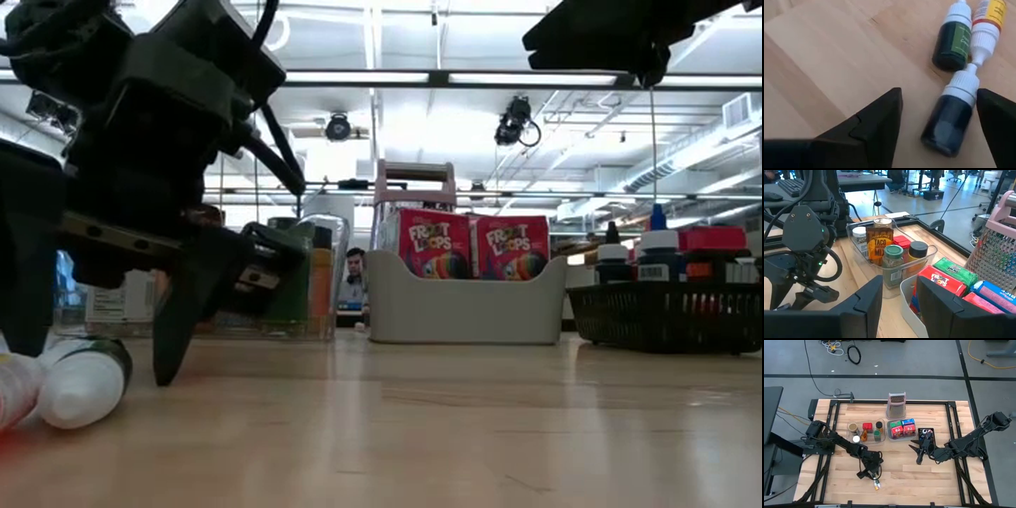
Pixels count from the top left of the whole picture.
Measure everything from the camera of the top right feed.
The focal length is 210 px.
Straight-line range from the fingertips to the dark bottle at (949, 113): 0.011 metres.
